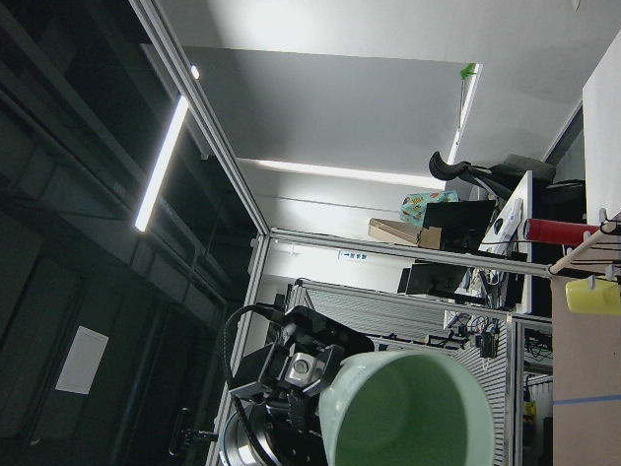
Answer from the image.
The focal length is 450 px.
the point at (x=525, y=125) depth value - 12.0 feet
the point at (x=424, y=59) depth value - 10.6 feet
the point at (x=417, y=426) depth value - 0.8 feet
